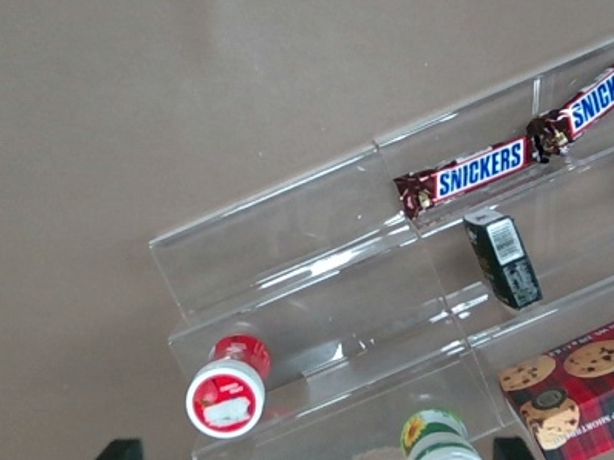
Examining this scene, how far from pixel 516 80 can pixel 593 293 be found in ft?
0.740

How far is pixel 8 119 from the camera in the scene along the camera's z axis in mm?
582

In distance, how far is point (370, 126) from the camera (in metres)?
0.571

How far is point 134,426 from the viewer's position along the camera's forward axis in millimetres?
614

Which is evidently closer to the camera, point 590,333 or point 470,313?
point 590,333

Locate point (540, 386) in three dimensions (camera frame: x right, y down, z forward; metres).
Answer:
(0.154, 0.104, 0.390)

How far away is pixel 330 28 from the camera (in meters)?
0.561

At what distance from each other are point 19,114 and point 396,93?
0.342 meters

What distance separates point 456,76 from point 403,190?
138mm

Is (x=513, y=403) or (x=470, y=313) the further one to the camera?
(x=470, y=313)

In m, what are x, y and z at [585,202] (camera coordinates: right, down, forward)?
(0.272, -0.027, 0.577)

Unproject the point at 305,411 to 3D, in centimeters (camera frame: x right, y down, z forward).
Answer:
(-0.1, 14.7, 49.5)

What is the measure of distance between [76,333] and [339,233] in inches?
10.51

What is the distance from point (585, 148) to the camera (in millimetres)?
556

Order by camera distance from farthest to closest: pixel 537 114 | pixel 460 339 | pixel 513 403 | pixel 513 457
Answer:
pixel 537 114 > pixel 460 339 > pixel 513 403 > pixel 513 457

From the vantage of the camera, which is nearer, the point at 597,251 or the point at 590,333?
the point at 590,333

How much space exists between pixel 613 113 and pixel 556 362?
276 mm

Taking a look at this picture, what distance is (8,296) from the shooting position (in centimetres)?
60.1

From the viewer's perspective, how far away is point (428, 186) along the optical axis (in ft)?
1.641

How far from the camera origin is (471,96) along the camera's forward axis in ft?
1.850

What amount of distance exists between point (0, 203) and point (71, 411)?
208 mm

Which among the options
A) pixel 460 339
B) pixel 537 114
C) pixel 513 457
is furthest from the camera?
pixel 537 114

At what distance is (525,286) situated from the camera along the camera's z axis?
17.09 inches
